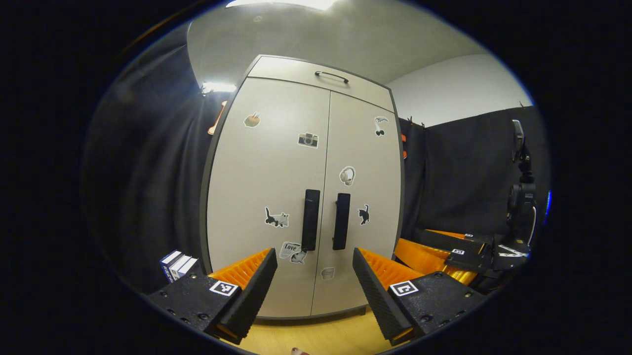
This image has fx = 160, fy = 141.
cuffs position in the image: Not found
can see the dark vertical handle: Yes
